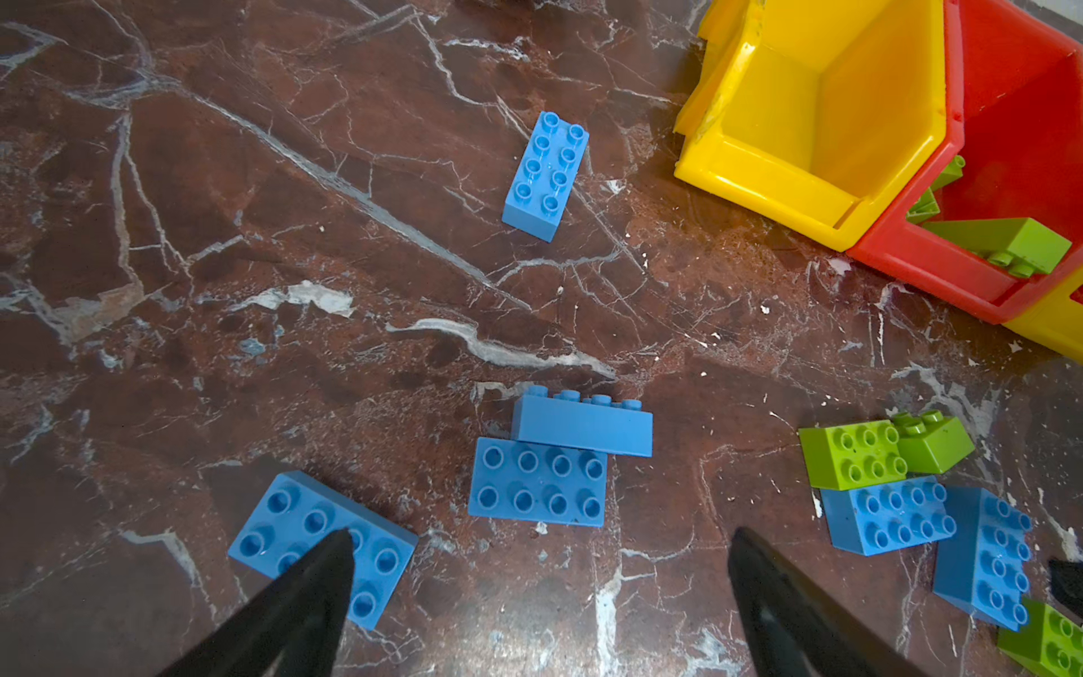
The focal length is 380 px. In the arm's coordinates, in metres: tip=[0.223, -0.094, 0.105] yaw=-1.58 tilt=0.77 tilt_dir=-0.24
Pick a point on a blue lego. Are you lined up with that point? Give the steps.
Blue lego: at (536, 483)
Where the gripper would land if lowered straight down: (497, 510)
Error right in the image ≈ 0.018 m
Error up in the image ≈ 0.010 m
Image right, in the arm's axes = (cos(yaw), sin(yaw)) = (cos(-1.58), sin(-1.58)) = (-0.009, -1.000)
Image up, in the arm's axes = (-sin(yaw), cos(yaw)) = (1.000, -0.009)
Move = error right × image right + error up × image up = 0.018 × (-0.009, -1.000) + 0.010 × (1.000, -0.009) = (0.010, -0.018) m
Target = tip + move = (0.223, -0.094) + (0.010, -0.018) = (0.233, -0.112) m
Length of the move = √(0.010² + (-0.018)²) = 0.021 m
Lined up (within 0.02 m)? 0.021 ≥ 0.02, so no
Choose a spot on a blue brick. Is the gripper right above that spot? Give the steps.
Blue brick: at (539, 191)
Where the gripper would land if lowered straight down: (497, 510)
Error right in the image ≈ 0.021 m
Error up in the image ≈ 0.153 m
Image right, in the arm's axes = (cos(yaw), sin(yaw)) = (cos(-1.58), sin(-1.58)) = (-0.009, -1.000)
Image up, in the arm's axes = (-sin(yaw), cos(yaw)) = (1.000, -0.009)
Move = error right × image right + error up × image up = 0.021 × (-0.009, -1.000) + 0.153 × (1.000, -0.009) = (0.153, -0.022) m
Target = tip + move = (0.223, -0.094) + (0.153, -0.022) = (0.376, -0.116) m
Length of the move = √(0.153² + (-0.022)²) = 0.155 m
Lined up (within 0.02 m)? 0.155 ≥ 0.02, so no
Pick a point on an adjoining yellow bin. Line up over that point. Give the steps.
Adjoining yellow bin: at (810, 121)
Where the gripper would land if lowered straight down: (497, 510)
Error right in the image ≈ 0.238 m
Error up in the image ≈ 0.250 m
Image right, in the arm's axes = (cos(yaw), sin(yaw)) = (cos(-1.58), sin(-1.58)) = (-0.009, -1.000)
Image up, in the arm's axes = (-sin(yaw), cos(yaw)) = (1.000, -0.009)
Move = error right × image right + error up × image up = 0.238 × (-0.009, -1.000) + 0.250 × (1.000, -0.009) = (0.248, -0.240) m
Target = tip + move = (0.223, -0.094) + (0.248, -0.240) = (0.471, -0.334) m
Length of the move = √(0.248² + (-0.240)²) = 0.345 m
Lined up before moving (within 0.02 m)? 0.345 ≥ 0.02, so no
